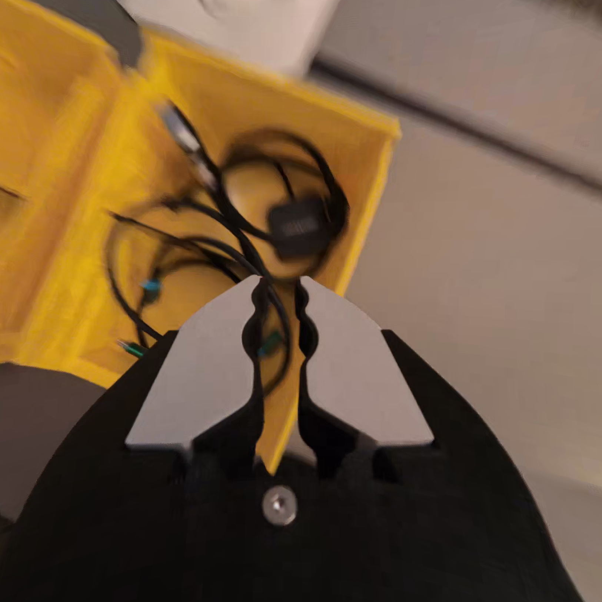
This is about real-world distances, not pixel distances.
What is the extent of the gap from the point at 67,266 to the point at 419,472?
0.895 ft

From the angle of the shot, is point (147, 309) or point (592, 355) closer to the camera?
point (147, 309)

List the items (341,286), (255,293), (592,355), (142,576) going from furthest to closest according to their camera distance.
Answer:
(592,355), (341,286), (255,293), (142,576)

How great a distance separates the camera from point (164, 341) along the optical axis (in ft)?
0.294

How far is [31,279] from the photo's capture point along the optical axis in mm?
245

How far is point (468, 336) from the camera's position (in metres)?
0.335

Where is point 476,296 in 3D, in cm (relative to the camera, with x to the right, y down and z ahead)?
(19.0, -0.6, 33.7)

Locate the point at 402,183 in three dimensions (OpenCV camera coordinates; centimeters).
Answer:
(11.2, -13.3, 33.9)

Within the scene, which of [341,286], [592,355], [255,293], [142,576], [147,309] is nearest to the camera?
[142,576]

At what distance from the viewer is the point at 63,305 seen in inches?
9.29

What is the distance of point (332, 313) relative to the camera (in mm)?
104

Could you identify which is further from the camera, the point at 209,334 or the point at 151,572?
the point at 209,334

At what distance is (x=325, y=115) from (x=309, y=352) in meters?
0.225

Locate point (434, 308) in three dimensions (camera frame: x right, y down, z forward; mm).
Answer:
(144, 6, 335)

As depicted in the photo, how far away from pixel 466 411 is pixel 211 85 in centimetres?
30.7

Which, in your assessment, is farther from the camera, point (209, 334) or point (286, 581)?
point (209, 334)

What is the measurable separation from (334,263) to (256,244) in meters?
0.103

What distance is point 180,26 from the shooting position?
1.074 ft

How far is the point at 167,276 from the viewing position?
1.047 feet

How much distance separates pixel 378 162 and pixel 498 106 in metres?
0.218

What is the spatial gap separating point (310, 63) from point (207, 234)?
22.9cm

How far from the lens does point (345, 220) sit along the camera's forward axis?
28.4cm

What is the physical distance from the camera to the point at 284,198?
330mm
